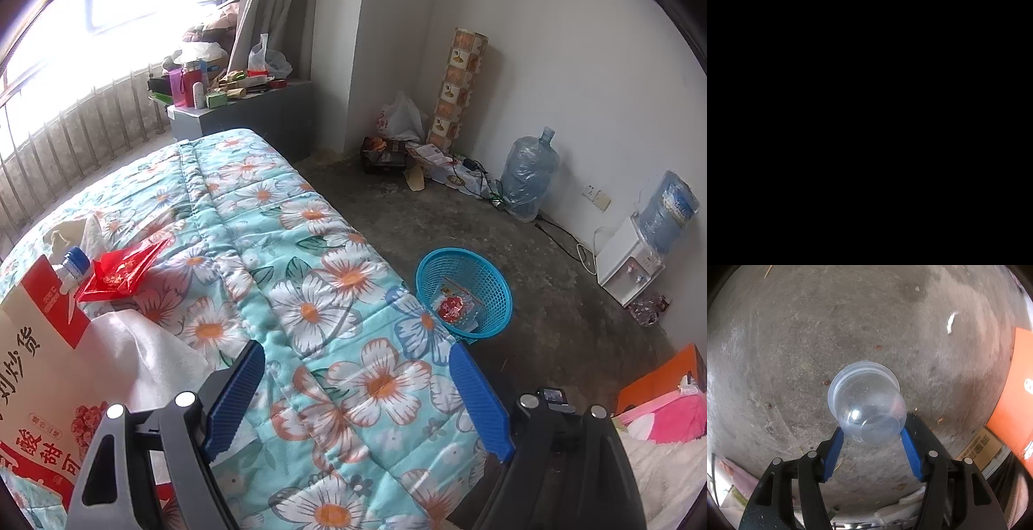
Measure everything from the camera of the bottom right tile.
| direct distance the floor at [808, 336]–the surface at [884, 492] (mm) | 350 |
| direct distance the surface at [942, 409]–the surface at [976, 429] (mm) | 188 |
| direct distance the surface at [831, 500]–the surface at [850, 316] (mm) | 379 |
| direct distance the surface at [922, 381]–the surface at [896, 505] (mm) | 477 |
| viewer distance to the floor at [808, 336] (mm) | 88 |
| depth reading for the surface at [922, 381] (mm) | 130 |
